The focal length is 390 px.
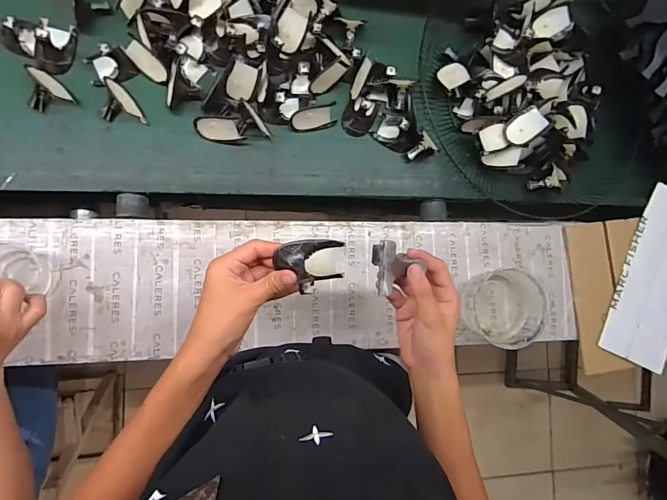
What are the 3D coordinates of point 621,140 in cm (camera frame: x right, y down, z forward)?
(49.2, -18.7, 67.5)

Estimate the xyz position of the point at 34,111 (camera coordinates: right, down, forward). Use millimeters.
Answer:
(-422, -196, 538)

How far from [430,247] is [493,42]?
1.124 feet

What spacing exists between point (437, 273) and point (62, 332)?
0.498 meters

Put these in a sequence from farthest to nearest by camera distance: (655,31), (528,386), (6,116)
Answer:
(528,386)
(655,31)
(6,116)

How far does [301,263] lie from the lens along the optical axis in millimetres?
383

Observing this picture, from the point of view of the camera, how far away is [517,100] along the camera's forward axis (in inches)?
24.41

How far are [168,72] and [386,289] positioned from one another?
446 millimetres

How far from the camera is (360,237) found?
23.57 inches

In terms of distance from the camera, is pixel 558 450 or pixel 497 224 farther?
pixel 558 450

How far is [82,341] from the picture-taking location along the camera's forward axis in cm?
52.1

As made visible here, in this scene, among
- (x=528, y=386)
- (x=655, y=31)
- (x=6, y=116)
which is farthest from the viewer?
(x=528, y=386)

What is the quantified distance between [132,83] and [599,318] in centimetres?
82.9

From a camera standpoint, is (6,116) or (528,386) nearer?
(6,116)

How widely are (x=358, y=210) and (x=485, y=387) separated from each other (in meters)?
1.145

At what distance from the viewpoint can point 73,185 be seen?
532mm

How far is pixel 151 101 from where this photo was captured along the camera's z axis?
576 mm

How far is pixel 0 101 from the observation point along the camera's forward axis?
529 millimetres

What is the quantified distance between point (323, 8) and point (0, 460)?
733 mm

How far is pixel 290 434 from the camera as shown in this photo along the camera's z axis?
32.8cm

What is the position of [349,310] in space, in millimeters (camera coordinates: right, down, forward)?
(23, 92, 590)

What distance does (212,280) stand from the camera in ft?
1.248

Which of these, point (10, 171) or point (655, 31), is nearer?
point (10, 171)
